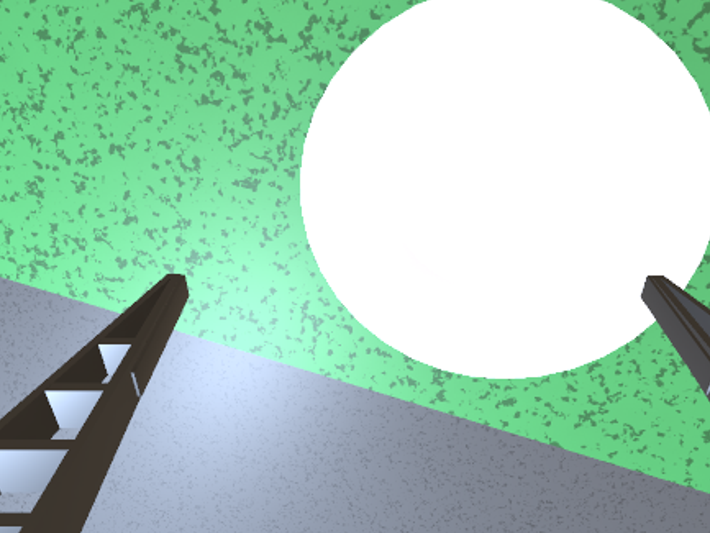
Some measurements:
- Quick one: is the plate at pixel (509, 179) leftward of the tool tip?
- No.
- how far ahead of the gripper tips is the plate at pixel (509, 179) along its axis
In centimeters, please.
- Around 12 centimeters.
